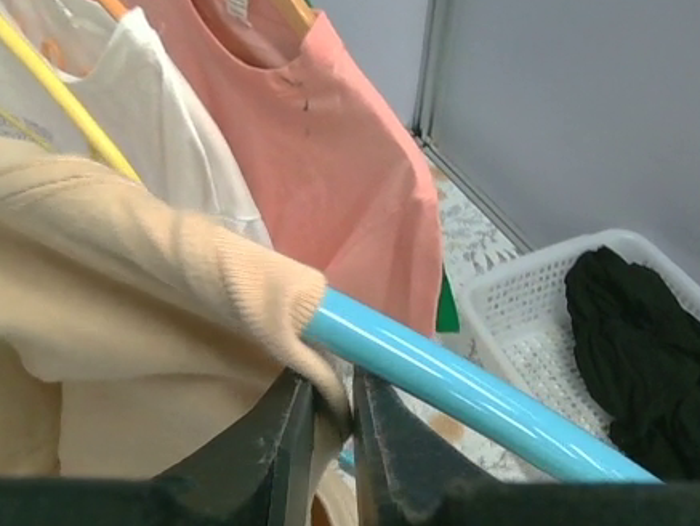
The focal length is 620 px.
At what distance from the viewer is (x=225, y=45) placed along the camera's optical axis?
1.774ft

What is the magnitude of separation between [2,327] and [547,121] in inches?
31.05

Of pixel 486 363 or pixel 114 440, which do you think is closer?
pixel 114 440

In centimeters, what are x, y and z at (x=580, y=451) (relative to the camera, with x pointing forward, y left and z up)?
(12.4, -4.7, -3.8)

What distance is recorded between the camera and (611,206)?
785mm

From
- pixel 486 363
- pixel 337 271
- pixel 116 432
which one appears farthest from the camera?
pixel 486 363

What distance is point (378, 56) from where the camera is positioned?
0.947m

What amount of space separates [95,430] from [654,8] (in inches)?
26.67

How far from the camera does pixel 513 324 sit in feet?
2.515

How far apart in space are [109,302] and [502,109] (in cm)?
83.0

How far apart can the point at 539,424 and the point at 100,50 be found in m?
0.422

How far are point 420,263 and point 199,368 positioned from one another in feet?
1.160

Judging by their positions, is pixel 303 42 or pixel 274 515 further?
pixel 303 42

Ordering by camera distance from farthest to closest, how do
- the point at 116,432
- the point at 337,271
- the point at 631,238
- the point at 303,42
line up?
the point at 631,238, the point at 337,271, the point at 303,42, the point at 116,432

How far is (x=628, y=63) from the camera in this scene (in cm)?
69.4

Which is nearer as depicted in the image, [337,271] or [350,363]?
[350,363]

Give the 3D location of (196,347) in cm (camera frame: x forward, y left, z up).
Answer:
(15.2, 3.8, -2.1)

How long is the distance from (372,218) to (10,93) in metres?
0.338

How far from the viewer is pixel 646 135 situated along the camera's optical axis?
27.81 inches

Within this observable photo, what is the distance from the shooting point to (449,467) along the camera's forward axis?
0.270 ft

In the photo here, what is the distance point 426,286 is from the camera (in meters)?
0.501

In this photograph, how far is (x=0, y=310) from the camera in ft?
0.511

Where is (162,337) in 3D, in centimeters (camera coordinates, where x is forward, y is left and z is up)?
(15.2, 4.6, -1.8)
